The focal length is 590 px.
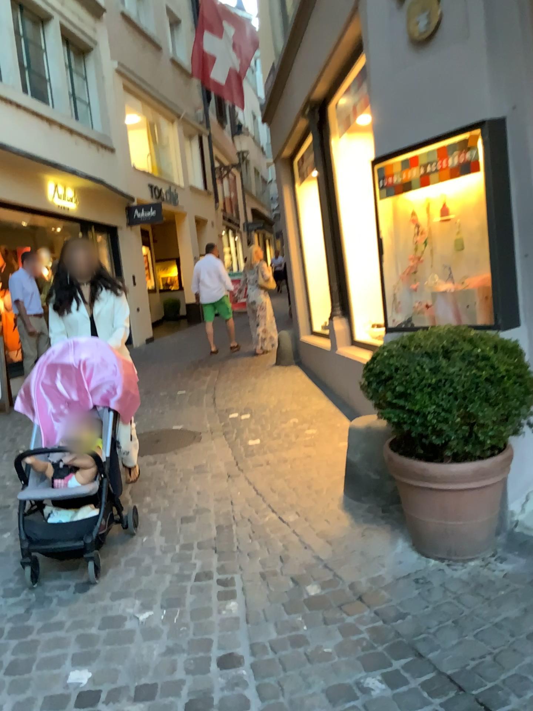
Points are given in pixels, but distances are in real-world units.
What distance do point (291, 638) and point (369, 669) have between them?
1.05 ft

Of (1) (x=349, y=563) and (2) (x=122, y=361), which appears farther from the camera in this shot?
(2) (x=122, y=361)

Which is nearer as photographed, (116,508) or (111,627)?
(111,627)

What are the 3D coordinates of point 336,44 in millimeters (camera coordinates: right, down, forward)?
(502, -2153, 4188)

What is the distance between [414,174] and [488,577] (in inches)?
77.2

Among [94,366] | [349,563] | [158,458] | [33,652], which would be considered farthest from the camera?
[158,458]

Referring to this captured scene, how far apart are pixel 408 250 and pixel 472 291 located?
0.52 meters

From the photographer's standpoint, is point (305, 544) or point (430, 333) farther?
point (305, 544)

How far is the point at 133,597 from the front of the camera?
2549 millimetres

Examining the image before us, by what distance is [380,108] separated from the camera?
10.6 ft

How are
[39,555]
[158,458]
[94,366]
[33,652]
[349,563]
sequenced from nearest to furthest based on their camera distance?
[33,652] → [349,563] → [39,555] → [94,366] → [158,458]

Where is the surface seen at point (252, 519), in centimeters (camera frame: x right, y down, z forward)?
(-7, 95, 328)

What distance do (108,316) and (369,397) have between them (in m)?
1.73

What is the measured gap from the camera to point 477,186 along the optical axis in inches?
112

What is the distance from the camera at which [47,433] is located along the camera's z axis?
3.06m

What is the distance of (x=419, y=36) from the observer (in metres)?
2.95

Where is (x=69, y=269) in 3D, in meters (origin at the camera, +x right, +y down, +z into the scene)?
(-1.20, -0.48, 3.61)

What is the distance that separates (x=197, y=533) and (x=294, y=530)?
522mm

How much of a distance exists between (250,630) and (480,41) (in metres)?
2.74

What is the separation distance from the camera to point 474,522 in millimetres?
2557

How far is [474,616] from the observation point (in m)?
2.19

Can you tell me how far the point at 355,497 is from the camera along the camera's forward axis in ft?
10.9

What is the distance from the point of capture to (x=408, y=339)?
107 inches
